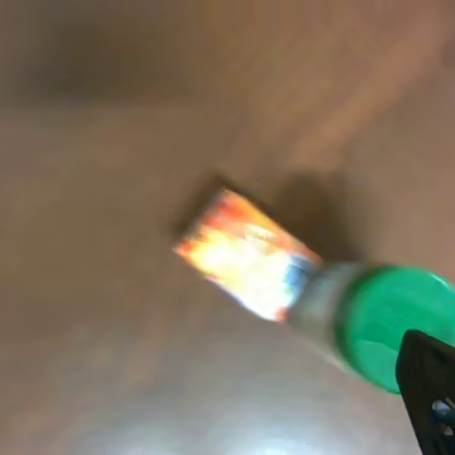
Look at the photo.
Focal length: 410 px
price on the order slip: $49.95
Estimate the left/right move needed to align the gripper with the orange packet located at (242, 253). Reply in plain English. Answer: Roughly 3.8 cm right.
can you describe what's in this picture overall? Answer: it's a blurry view looking down at a brown surface with a shiny patch of light near the bottom. a small orange and yellow packet lies beside a container with a bright green lid. part of a black gripper shows at the lower right edge.
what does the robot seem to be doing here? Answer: it looks like it's reaching for or handling the container with the green lid.
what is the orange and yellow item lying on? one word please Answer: table
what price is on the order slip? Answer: the order slip says $49.95.
